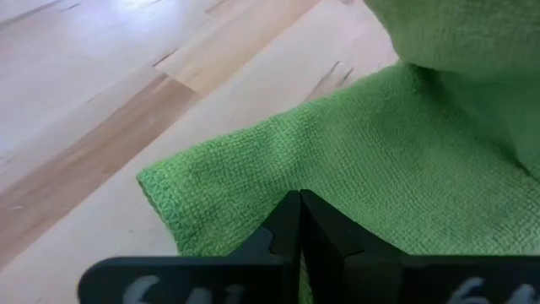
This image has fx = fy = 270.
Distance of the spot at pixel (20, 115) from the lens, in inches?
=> 5.1in
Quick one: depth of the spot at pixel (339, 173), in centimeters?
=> 12.5cm
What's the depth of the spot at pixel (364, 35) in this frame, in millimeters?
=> 199mm
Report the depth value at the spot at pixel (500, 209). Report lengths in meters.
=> 0.120m
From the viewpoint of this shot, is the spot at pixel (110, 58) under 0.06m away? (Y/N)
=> N
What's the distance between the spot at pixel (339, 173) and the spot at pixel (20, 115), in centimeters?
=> 15.3cm
